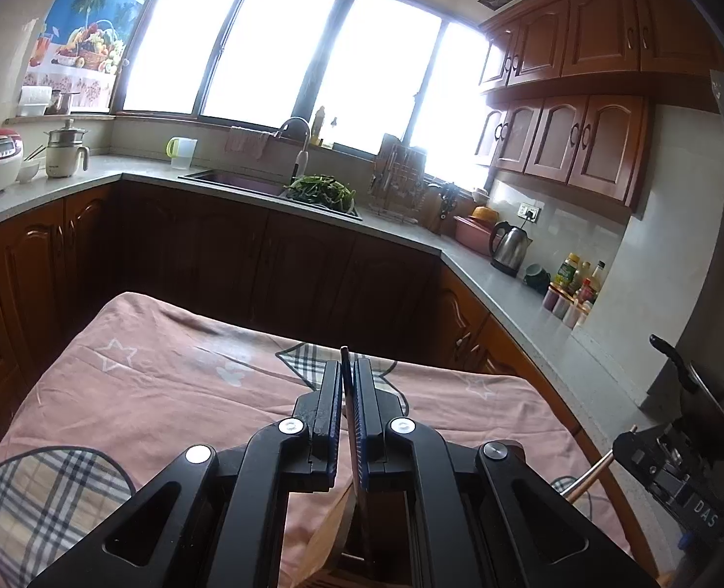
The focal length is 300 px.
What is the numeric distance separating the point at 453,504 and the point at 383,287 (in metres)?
1.23

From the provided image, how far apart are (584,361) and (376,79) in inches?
71.32

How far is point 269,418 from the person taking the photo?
1.019 ft

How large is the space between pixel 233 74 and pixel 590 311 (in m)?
2.17

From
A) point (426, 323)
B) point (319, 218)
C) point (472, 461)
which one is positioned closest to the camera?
point (472, 461)

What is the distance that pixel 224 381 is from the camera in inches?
13.02

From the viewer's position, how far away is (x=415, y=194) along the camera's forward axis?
149.5 cm

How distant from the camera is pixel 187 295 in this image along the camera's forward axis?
46.98 inches

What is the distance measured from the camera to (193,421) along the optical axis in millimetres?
263

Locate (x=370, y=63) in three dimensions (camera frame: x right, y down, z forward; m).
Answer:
(0.078, -1.424, 1.470)

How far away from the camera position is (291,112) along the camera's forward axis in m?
1.55

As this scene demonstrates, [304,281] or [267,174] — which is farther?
[267,174]

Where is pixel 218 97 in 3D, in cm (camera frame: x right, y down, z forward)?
(-87.1, -123.0, 143.3)

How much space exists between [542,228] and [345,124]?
1269mm

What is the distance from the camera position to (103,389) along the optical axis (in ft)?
0.76

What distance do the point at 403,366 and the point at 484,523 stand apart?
44.3cm

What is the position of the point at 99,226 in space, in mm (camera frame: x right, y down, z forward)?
(-1058, -276, 854)

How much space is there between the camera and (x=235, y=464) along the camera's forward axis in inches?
2.64

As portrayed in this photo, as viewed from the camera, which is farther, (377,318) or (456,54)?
(456,54)

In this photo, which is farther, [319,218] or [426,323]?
[426,323]

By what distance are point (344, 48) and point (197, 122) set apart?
99.4 centimetres

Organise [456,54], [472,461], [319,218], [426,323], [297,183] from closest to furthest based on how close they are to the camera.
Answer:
1. [472,461]
2. [319,218]
3. [426,323]
4. [297,183]
5. [456,54]

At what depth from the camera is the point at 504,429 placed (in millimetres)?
411
